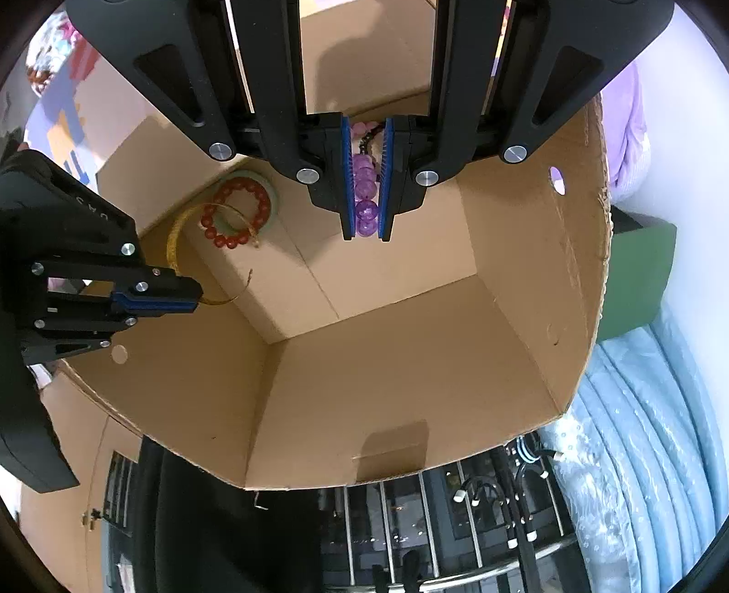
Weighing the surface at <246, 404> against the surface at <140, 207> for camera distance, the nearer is the surface at <140, 207>.
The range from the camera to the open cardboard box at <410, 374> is 26.4 cm.
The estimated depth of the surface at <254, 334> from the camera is 35.9 cm.
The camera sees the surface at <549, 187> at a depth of 11.4 cm.
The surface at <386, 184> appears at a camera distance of 8.6 cm.
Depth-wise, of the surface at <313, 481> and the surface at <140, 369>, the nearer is the surface at <140, 369>.
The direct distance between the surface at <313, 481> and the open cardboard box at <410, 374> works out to 13.8 cm.
